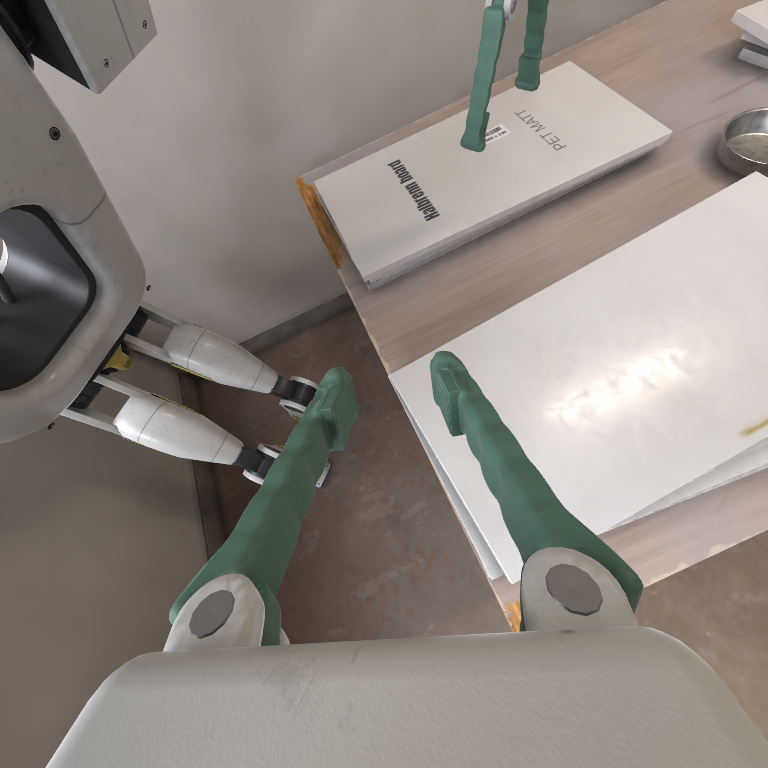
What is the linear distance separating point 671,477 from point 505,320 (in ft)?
0.99

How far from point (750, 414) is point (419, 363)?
438 millimetres

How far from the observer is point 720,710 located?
37mm

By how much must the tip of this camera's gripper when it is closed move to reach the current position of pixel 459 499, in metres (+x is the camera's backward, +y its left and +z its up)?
(-0.260, -0.103, -0.165)

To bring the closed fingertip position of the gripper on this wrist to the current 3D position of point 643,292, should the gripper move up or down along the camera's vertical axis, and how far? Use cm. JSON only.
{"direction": "up", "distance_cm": 14.5}

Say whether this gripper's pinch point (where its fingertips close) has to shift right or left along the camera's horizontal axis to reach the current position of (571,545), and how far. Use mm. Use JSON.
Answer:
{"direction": "right", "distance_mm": 38}

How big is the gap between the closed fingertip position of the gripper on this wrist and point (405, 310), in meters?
0.48

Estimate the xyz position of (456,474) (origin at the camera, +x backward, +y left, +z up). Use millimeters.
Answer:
(-432, -103, -129)

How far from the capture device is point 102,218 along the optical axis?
1.343 ft

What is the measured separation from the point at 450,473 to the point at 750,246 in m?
0.59

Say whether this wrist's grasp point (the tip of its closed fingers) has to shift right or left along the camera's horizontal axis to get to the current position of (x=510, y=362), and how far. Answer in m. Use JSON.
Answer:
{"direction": "right", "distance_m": 0.193}

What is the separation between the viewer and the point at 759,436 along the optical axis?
1.268 feet

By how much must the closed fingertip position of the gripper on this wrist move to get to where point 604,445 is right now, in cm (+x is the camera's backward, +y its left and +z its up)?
(-23.6, -29.4, -8.2)

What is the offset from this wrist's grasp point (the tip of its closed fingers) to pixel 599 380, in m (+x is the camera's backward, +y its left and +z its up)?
(-0.267, -0.309, 0.006)

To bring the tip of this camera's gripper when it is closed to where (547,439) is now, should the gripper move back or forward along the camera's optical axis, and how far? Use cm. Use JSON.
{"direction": "forward", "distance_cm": 25.1}

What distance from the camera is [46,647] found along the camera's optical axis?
65.1 cm

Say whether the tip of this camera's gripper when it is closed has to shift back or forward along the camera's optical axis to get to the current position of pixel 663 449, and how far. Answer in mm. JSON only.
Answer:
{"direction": "forward", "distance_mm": 223}

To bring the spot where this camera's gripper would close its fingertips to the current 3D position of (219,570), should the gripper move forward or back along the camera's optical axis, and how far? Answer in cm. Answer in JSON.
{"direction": "back", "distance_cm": 9.7}

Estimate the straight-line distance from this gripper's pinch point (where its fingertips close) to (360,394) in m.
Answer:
1.22

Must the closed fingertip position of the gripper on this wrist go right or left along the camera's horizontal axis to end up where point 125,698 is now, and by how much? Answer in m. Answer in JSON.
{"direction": "left", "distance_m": 0.046}
